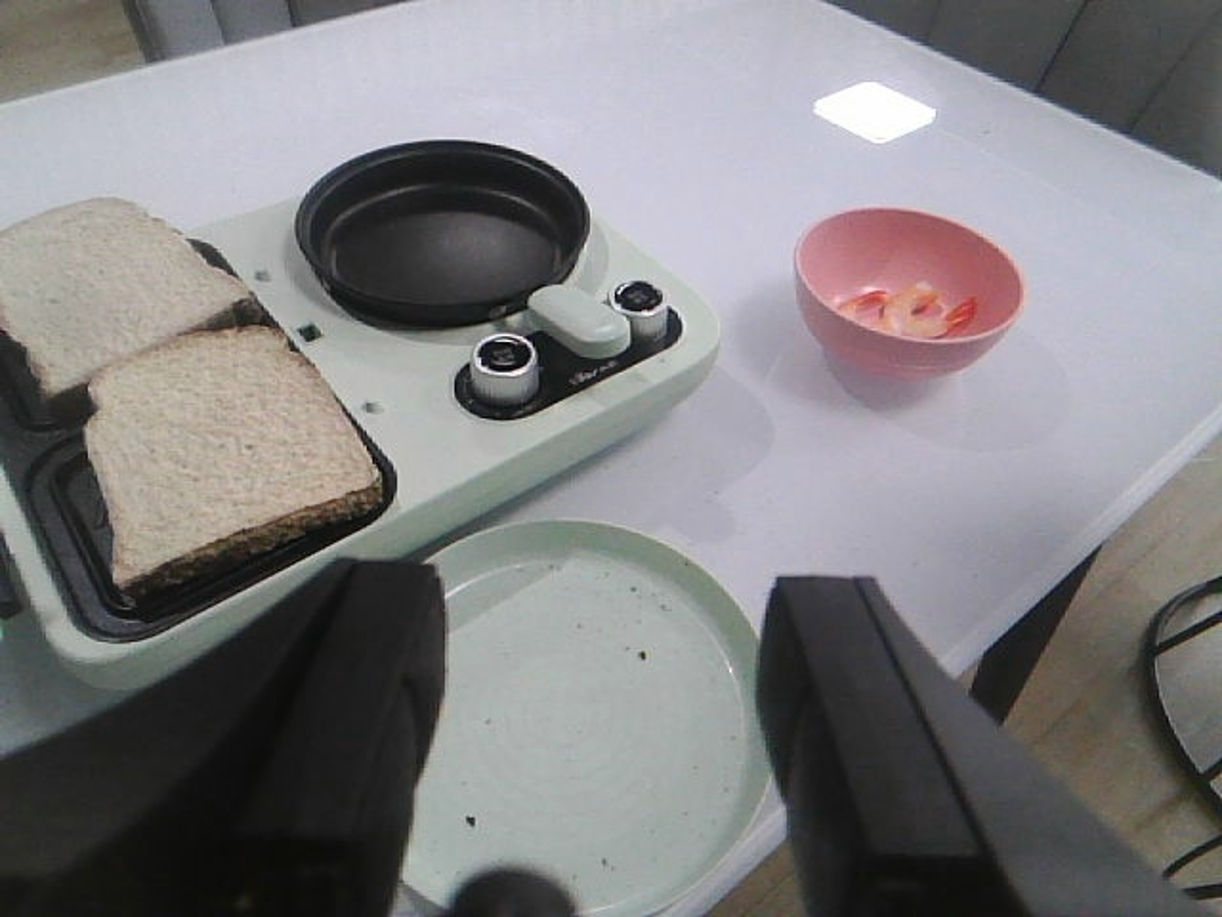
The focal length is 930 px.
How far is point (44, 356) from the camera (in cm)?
45.6
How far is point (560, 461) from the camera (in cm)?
46.9
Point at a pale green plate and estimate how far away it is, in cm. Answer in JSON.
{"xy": [594, 709], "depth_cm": 40.9}
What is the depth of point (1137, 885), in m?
0.07
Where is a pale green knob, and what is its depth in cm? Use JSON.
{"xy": [577, 316], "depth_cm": 45.3}
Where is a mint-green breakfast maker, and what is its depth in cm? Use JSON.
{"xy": [631, 373], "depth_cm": 48.3}
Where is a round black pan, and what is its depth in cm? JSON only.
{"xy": [443, 230], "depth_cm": 57.3}
